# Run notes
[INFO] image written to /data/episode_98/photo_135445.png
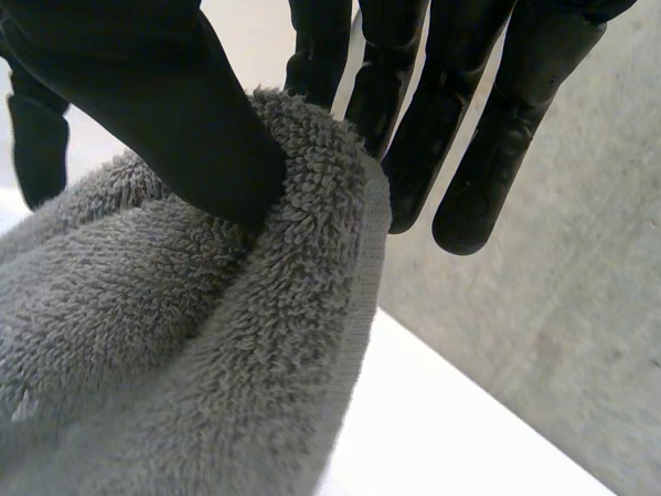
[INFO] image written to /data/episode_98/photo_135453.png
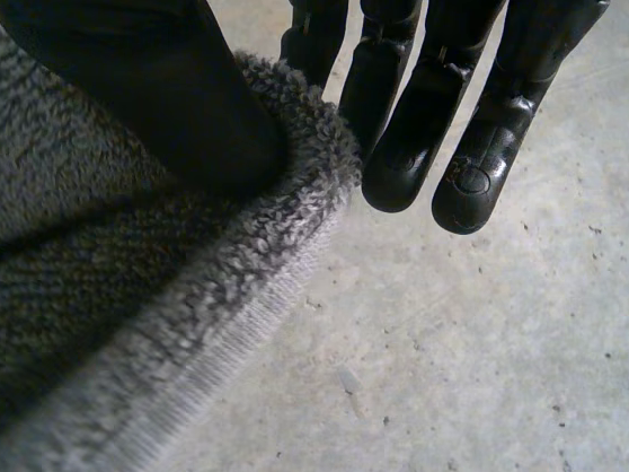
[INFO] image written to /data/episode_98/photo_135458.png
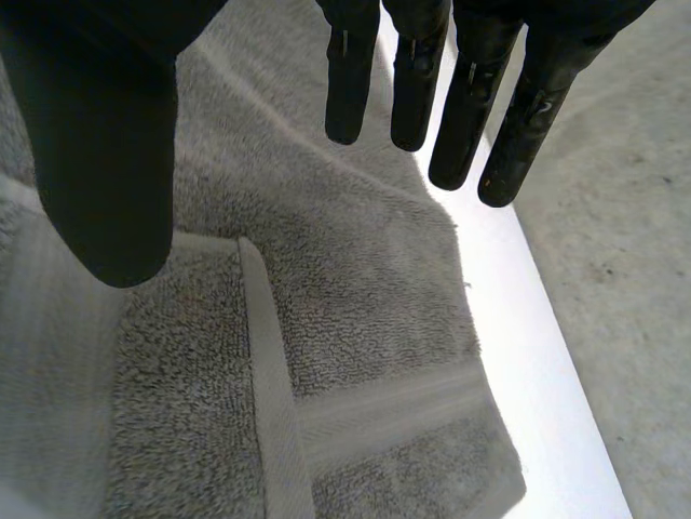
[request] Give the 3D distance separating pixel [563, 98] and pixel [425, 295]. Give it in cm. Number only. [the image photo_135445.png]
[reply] 35.8
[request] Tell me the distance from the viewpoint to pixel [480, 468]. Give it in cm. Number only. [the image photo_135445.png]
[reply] 50.2
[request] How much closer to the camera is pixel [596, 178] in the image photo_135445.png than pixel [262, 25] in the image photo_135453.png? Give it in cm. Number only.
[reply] 20.3
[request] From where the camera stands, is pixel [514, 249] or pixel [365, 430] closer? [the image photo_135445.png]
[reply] pixel [365, 430]
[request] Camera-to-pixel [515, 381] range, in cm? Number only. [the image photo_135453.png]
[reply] 66.1
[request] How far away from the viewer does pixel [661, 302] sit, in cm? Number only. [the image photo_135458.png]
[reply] 47.3
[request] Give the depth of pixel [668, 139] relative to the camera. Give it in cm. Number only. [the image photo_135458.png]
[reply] 47.6
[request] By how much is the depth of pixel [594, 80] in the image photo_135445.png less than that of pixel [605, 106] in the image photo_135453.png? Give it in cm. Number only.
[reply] 26.1
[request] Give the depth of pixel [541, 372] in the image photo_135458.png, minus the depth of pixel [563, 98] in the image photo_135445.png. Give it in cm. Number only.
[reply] -13.6
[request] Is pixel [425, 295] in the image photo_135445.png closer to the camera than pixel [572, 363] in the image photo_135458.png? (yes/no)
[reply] no
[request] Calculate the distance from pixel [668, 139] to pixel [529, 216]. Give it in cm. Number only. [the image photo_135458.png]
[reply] 17.2
